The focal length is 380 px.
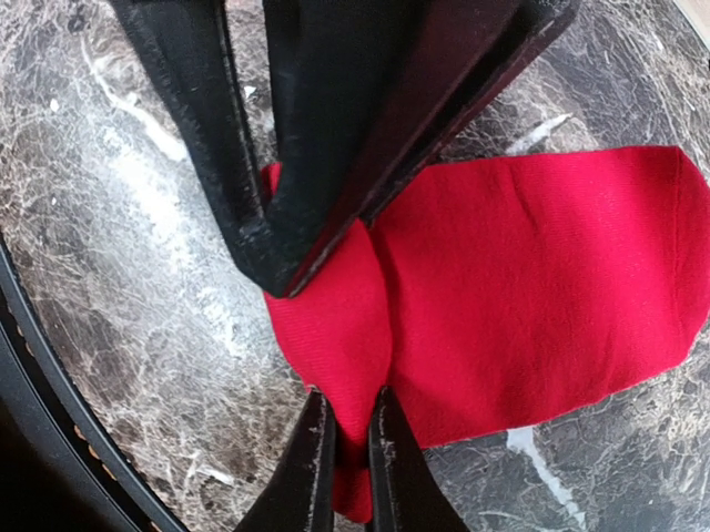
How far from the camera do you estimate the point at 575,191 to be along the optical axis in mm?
99

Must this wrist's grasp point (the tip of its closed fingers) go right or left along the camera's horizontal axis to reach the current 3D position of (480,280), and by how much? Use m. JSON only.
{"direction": "right", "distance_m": 0.035}

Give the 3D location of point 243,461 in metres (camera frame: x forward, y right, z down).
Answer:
(0.101, -0.030, 0.058)

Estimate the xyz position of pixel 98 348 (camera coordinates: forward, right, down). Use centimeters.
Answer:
(9.8, -7.5, 2.5)

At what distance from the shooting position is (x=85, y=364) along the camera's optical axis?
9.8 centimetres

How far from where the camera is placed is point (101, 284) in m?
0.097

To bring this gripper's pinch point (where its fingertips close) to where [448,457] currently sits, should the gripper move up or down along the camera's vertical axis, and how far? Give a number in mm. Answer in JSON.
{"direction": "down", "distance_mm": 28}

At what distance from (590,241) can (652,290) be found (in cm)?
3.3

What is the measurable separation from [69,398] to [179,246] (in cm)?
6.7

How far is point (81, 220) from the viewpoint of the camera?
0.097 metres

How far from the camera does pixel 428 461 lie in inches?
4.05

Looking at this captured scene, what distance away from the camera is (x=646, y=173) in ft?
0.324

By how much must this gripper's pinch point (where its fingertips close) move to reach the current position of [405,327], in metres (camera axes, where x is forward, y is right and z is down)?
(0.015, 0.015, -0.014)

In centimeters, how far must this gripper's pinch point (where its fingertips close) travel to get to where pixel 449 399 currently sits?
3.3

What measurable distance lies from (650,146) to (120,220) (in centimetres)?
17.8

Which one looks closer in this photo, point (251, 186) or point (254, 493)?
point (251, 186)

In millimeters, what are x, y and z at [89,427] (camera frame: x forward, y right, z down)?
(98, -84, 53)

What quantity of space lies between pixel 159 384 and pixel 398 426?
2.92 inches

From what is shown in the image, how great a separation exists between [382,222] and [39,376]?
0.123m

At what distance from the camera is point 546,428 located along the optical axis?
10.4cm

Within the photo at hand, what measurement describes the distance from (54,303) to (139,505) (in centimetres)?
7.4

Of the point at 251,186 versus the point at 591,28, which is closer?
the point at 251,186

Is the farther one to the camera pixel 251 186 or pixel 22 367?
pixel 22 367

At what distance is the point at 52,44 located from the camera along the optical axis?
93 mm

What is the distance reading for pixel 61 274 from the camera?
0.097 m
